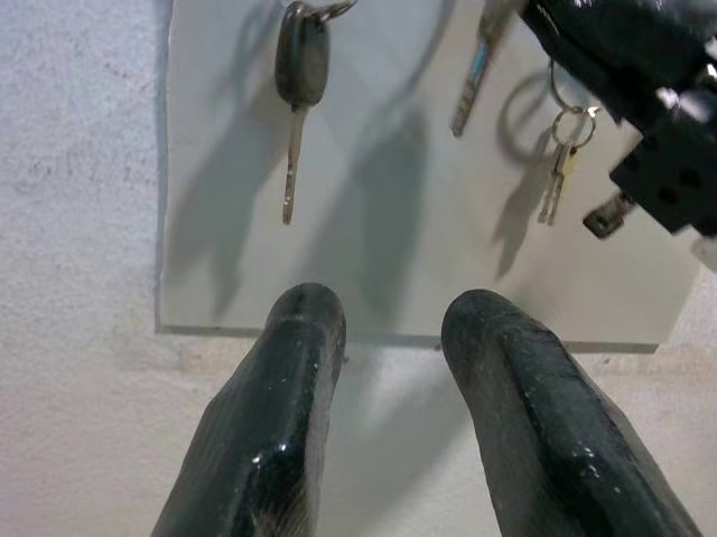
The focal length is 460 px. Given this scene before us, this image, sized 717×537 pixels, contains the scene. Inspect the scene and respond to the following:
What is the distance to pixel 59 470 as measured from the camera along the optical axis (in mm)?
218

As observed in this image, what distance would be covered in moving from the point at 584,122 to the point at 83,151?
8.54 inches

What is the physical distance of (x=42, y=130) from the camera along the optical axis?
16.3 centimetres

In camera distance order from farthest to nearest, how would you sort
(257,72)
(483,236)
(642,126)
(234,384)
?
(483,236) → (257,72) → (642,126) → (234,384)

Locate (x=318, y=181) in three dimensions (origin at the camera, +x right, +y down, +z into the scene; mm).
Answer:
(-20, -36, 196)

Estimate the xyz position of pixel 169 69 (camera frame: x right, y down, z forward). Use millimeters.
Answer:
(-71, -71, 164)

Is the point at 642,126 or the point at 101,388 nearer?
the point at 642,126

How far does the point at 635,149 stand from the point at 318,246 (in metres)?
0.126

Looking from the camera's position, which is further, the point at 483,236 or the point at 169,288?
the point at 483,236

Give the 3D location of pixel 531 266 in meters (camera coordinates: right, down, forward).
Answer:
(0.089, 0.000, 0.242)

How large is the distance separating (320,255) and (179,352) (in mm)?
79

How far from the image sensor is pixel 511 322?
0.268 ft

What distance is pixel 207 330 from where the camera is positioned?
0.206 m

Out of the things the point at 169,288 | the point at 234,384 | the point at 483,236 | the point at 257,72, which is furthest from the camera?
the point at 483,236

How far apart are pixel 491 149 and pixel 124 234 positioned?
164mm

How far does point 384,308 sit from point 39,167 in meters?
0.155

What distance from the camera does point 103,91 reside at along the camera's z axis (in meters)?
0.163

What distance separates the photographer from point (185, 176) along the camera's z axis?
0.586ft

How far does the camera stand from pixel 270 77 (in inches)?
6.69

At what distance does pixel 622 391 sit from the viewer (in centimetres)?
28.9

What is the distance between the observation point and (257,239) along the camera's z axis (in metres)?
0.194

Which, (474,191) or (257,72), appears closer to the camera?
(257,72)

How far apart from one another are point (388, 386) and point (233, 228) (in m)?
0.115
